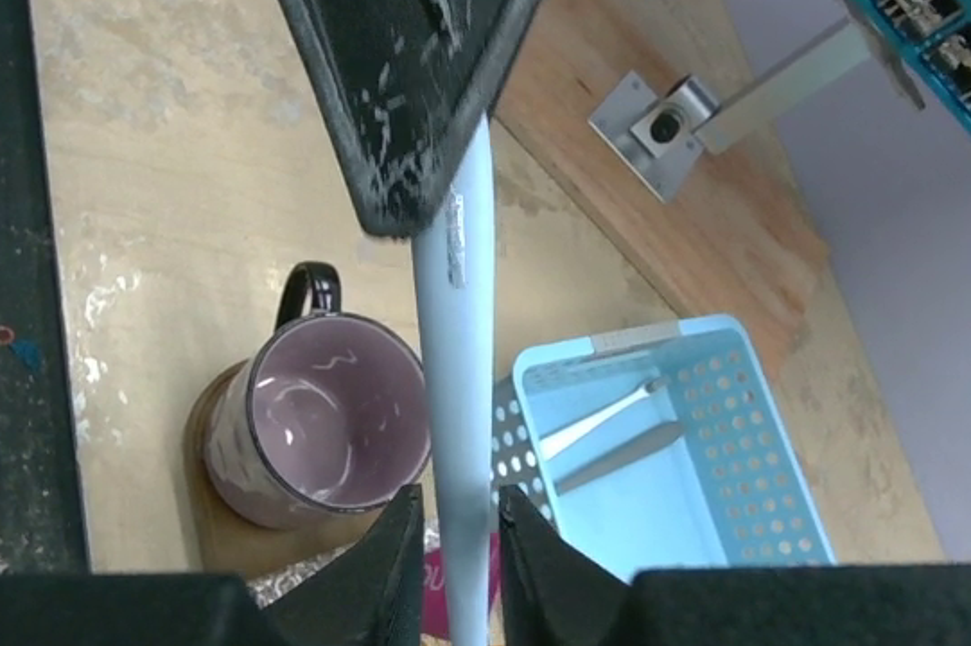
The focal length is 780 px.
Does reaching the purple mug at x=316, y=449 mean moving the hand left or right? left
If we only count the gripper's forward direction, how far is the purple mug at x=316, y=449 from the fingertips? 0.17 metres
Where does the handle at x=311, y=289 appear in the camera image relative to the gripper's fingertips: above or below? above
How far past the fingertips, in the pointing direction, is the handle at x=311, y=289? 0.19 metres
